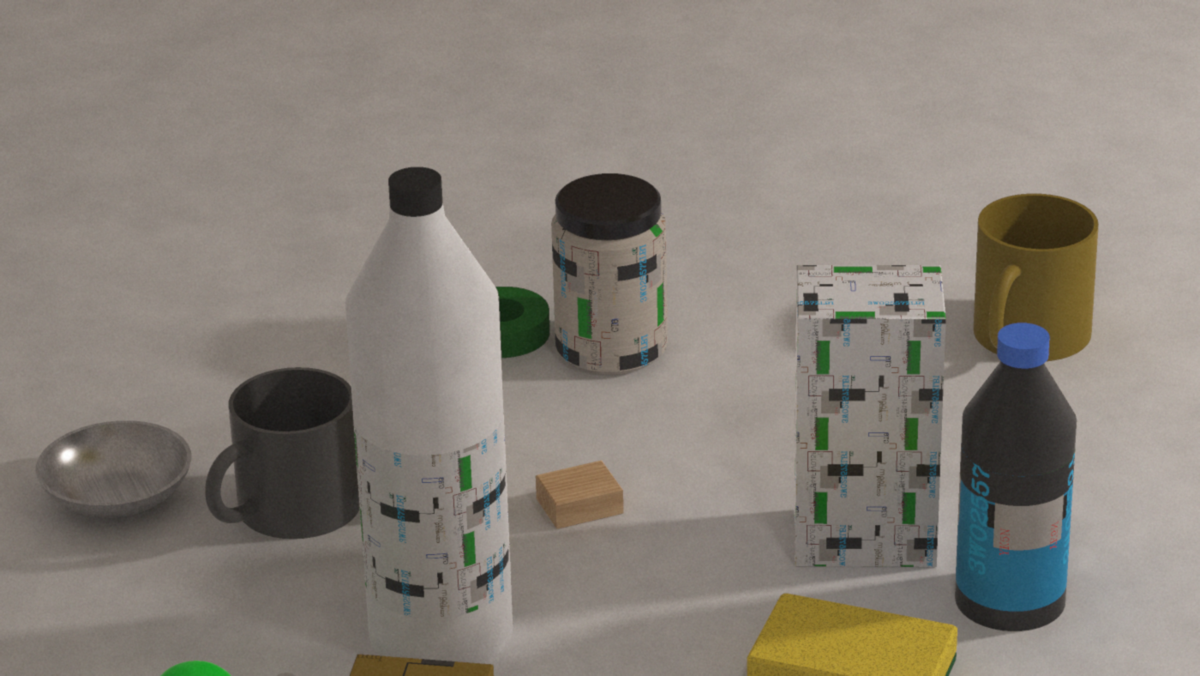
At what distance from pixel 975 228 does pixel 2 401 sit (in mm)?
718

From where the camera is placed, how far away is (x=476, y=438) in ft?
6.215

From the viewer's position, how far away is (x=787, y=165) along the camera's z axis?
251.1cm

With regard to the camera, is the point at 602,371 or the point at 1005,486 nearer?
the point at 1005,486

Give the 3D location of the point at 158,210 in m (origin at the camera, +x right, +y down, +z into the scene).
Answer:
(-0.332, -0.096, 2.471)

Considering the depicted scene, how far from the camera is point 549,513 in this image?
2.103 m

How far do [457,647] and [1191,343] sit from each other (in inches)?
24.11

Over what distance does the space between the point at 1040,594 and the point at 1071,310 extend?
1.050ft

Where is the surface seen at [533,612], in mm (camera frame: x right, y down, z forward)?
(-41, 169, 2017)

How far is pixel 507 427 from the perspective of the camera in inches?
86.59

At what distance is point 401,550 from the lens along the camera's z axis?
6.317 feet

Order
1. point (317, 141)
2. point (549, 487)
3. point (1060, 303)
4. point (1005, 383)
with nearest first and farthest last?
1. point (1005, 383)
2. point (549, 487)
3. point (1060, 303)
4. point (317, 141)

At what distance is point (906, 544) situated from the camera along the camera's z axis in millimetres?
2040

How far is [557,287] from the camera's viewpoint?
2239 millimetres

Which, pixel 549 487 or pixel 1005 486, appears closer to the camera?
pixel 1005 486

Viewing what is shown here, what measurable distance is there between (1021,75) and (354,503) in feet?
2.587

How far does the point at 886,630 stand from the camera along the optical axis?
1952 mm

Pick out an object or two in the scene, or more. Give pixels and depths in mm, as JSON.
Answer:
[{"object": "mug", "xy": [289, 455], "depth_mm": 2059}]
